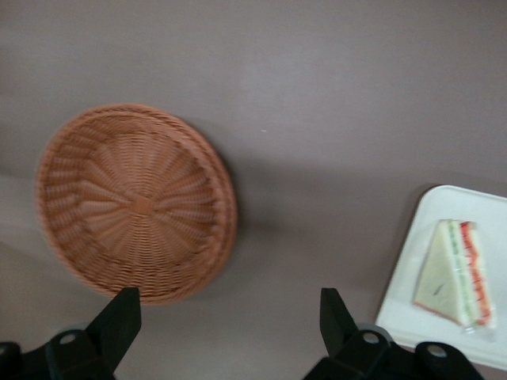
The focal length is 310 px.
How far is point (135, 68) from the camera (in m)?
0.44
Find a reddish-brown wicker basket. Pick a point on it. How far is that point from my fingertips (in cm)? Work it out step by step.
Where the fingertips would meet: pixel (232, 292), depth ≈ 16.3 cm
Reddish-brown wicker basket: pixel (136, 199), depth ≈ 46.9 cm
Ahead = object depth − fingertip depth = 46.9 − 16.3 = 30.6 cm
Right of the fingertips ≈ -17.0 cm
Down from the fingertips ≈ -4.4 cm
Straight-line distance = √(ahead² + right² + down²) = √(30.6² + (-17.0)² + (-4.4)²) = 35.3 cm
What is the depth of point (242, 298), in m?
0.51
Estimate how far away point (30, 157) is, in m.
0.48
